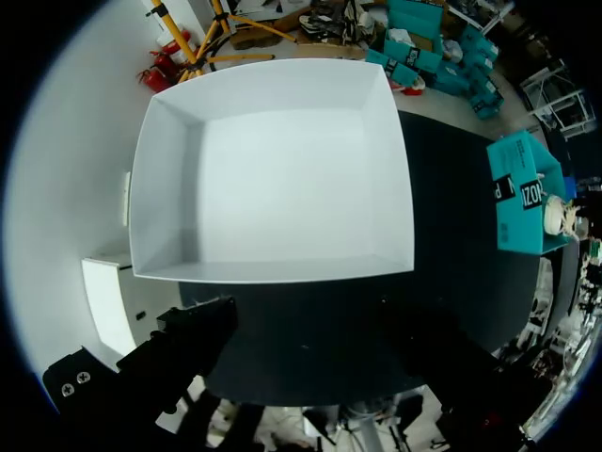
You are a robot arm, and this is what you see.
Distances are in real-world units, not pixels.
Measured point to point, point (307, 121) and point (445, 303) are four hundred eighty-six millimetres apart.
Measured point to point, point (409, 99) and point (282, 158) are one thousand three hundred eighty-five millimetres apart.
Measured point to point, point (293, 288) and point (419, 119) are four hundred forty-seven millimetres apart.
